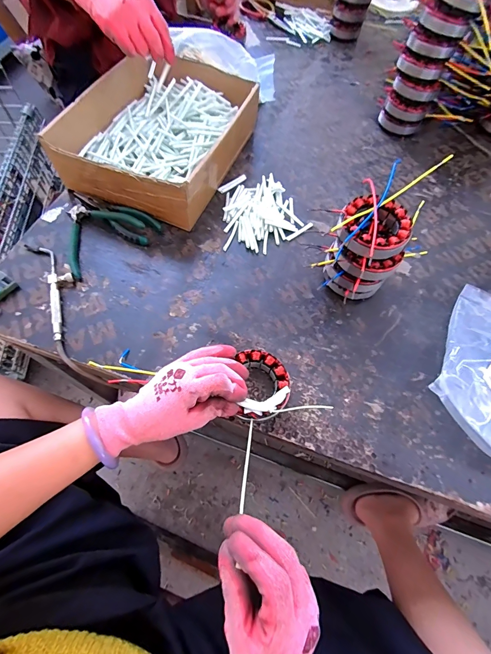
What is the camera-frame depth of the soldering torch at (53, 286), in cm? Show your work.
Edge pixels: (30, 245), (60, 341)
True size across the view ≈ 14.5 cm
Size in the image = √((60 − 30)² + (341 − 245)²) = 101 px
Focal length ≈ 320 px
Distance from the camera = focal length × true size ÷ size in the image = 320 × 14.5 ÷ 101 = 45.9 cm
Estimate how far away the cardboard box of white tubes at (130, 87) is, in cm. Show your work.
Edge pixels: (51, 121), (222, 181)
True size across the view ≈ 32.2 cm
Size in the image = √((222 − 51)² + (181 − 121)²) = 181 px
Distance from the camera = focal length × true size ÷ size in the image = 320 × 32.2 ÷ 181 = 56.9 cm
